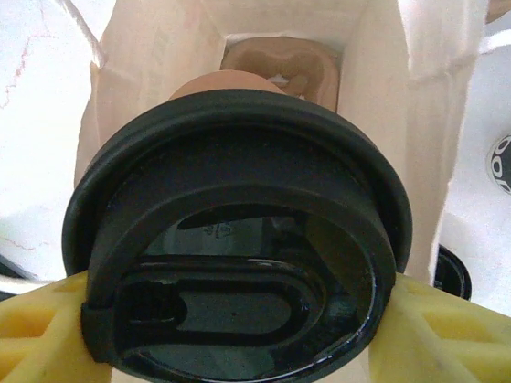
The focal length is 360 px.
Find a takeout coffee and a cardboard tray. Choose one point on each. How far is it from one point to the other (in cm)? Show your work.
Takeout coffee: pixel (238, 200), depth ~ 6.5 cm
Cardboard tray: pixel (284, 69), depth ~ 33.5 cm
Gap across the image ~ 10.5 cm
Depth gap = 33.5 - 6.5 = 27.0 cm
Distance = sqrt(gap across the image**2 + depth gap**2) = sqrt(10.5**2 + 27.0**2) = 29.0 cm
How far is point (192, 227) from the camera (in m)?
0.070
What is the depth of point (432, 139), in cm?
12.4
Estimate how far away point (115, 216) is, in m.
0.072
